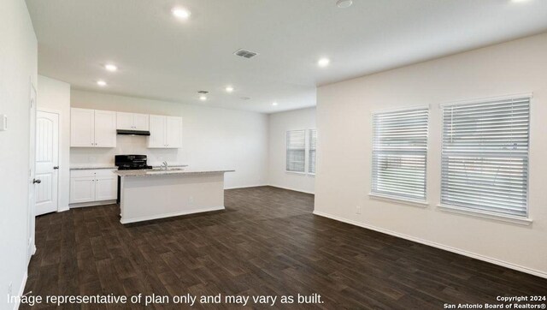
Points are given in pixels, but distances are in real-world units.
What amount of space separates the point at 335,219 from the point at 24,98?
4.84 metres

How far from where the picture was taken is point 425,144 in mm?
4020

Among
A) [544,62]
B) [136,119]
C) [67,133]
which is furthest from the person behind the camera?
[136,119]

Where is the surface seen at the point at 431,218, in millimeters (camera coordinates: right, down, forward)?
(2311, 933, 3930)

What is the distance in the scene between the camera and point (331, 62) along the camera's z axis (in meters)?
4.09

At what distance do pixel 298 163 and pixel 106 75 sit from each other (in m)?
5.81

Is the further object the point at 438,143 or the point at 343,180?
the point at 343,180

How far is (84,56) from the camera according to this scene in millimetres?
3977

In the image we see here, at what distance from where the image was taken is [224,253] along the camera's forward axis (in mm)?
3516

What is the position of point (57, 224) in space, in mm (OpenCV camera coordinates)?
(-3769, 1217, 4684)

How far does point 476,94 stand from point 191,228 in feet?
15.3

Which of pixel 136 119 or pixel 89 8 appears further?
pixel 136 119

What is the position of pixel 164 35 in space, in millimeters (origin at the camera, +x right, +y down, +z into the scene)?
(-1322, -1446, 3252)

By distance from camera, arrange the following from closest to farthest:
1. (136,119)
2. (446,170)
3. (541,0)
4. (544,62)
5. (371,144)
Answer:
(541,0) → (544,62) → (446,170) → (371,144) → (136,119)

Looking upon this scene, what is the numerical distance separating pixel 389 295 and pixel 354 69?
3342mm

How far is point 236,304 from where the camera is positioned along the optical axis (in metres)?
2.38

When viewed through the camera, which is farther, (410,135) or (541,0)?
(410,135)

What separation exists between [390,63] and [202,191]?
14.2 feet

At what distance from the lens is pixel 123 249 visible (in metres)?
3.61

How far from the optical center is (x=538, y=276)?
3010 mm

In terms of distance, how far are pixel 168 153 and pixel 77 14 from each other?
5223 millimetres

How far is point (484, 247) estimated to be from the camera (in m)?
3.42

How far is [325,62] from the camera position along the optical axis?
413cm
